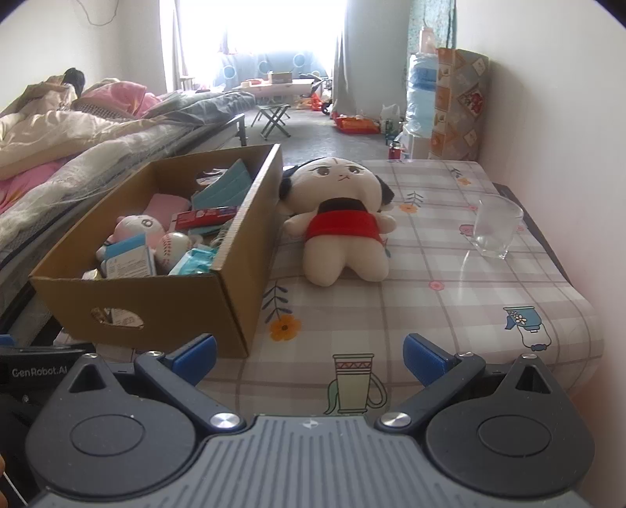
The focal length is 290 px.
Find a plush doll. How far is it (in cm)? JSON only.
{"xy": [335, 198], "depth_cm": 35.5}
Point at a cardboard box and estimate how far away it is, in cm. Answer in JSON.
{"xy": [220, 302], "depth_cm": 22.5}
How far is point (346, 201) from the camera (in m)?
0.35
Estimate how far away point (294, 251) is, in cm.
39.6
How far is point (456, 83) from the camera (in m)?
0.78
